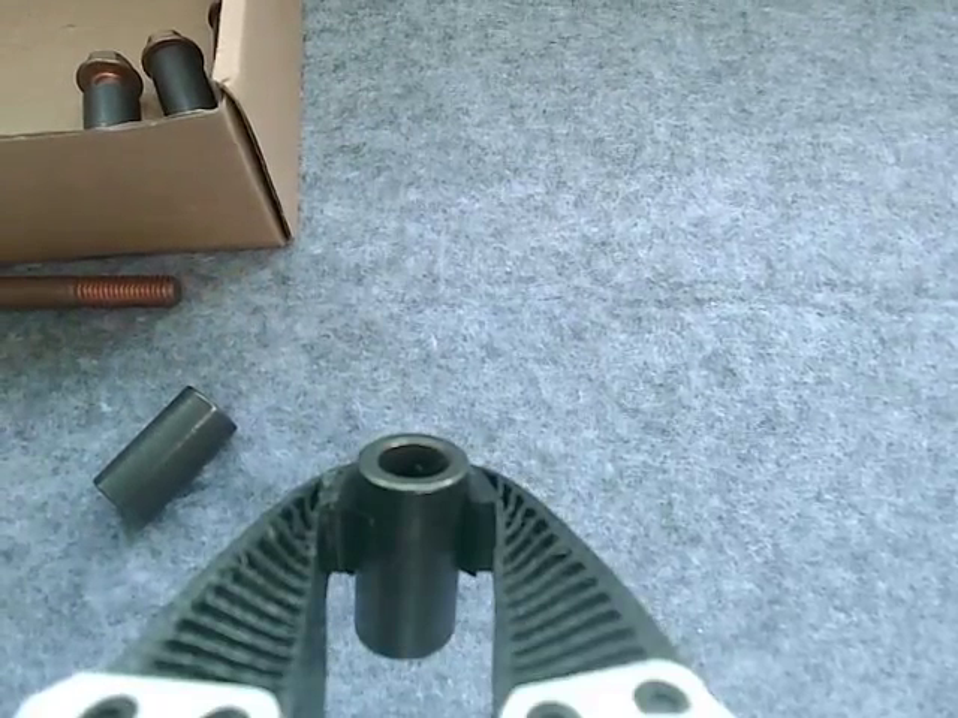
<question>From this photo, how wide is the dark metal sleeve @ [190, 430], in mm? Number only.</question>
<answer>18</answer>
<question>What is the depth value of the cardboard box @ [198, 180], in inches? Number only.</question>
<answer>7.1</answer>
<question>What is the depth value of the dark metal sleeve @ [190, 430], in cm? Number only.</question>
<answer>17.9</answer>
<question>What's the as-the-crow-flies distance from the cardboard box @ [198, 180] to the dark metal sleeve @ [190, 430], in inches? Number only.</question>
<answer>2.6</answer>
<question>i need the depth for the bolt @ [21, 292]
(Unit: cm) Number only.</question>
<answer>20.5</answer>
